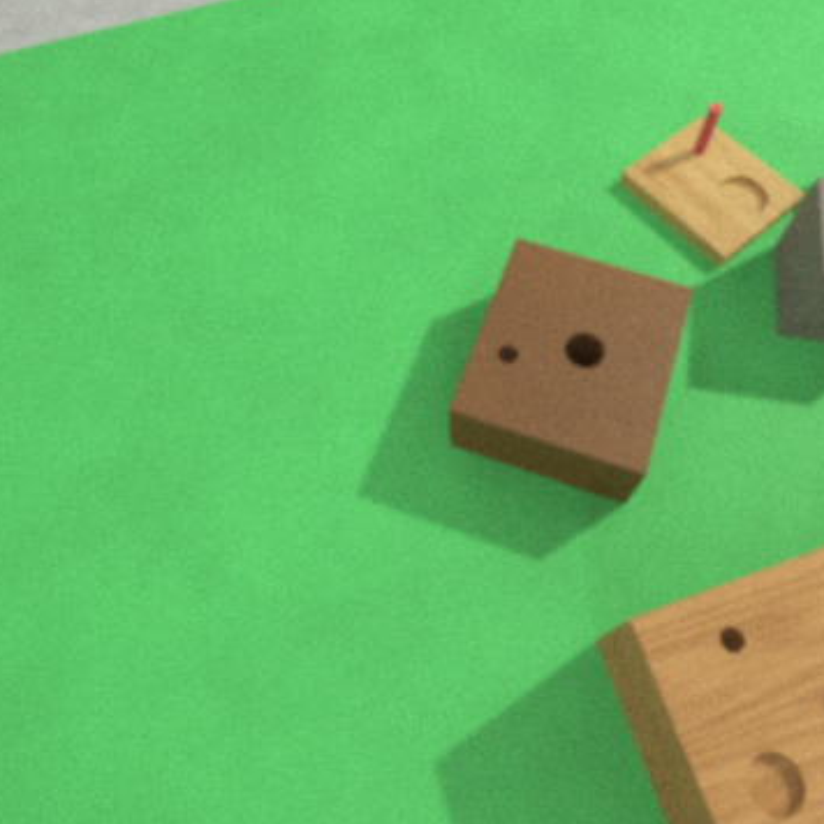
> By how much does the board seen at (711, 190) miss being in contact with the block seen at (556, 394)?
4.0cm
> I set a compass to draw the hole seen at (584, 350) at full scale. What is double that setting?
1.4cm
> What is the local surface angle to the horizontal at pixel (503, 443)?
90°
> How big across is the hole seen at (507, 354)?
0.7cm
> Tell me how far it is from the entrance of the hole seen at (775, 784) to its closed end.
0.3cm
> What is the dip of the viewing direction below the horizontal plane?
67°
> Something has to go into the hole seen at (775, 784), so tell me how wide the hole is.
1.4cm
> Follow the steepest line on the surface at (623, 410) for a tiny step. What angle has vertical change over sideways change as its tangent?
0°
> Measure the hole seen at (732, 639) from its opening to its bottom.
0.8cm
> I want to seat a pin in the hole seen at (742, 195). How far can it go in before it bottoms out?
0.4cm
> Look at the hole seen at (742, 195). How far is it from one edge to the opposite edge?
2.2cm
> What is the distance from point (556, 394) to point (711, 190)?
13.6cm
